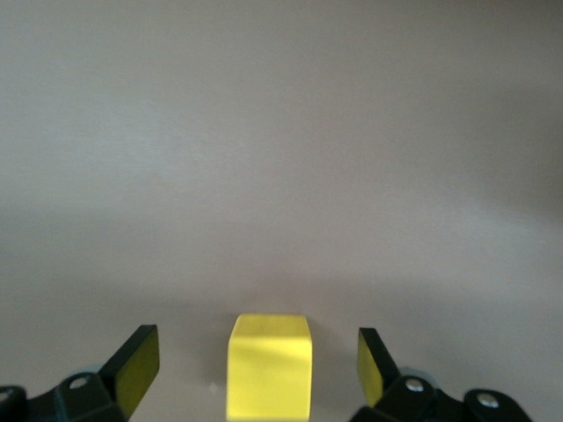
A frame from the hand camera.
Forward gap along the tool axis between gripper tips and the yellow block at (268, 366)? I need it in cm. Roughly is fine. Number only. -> 3
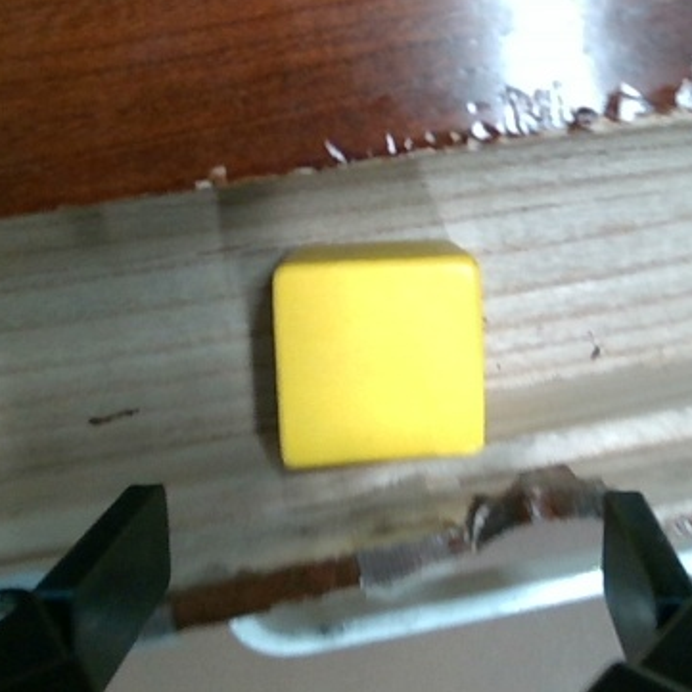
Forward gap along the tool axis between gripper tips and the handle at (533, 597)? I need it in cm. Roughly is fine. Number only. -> 3
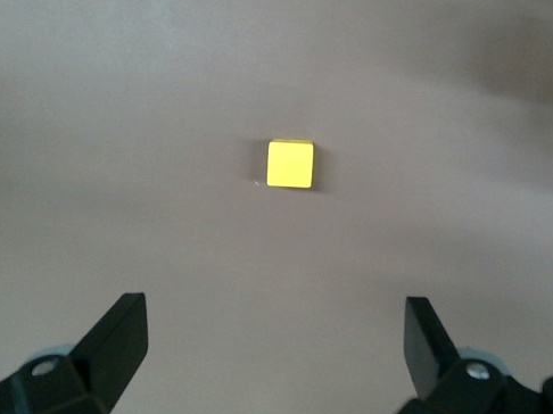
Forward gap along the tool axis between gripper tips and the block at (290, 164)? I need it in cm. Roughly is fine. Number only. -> 31
